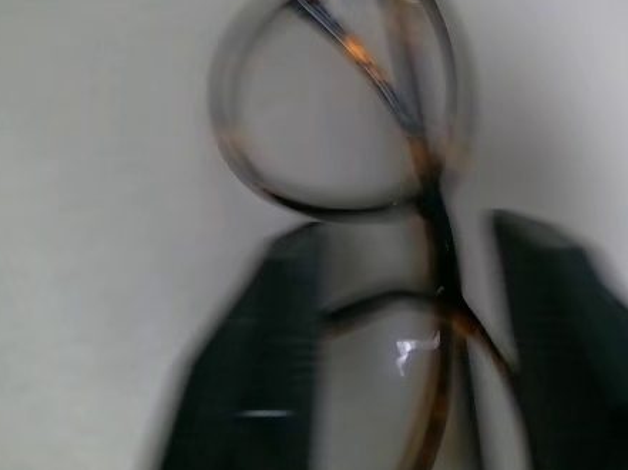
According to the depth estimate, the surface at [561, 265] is eight centimetres from the camera.
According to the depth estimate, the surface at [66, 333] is ten centimetres from the camera.
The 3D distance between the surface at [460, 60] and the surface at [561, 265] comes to six centimetres.
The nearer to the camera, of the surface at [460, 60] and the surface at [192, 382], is the surface at [192, 382].
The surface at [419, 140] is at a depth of twelve centimetres.
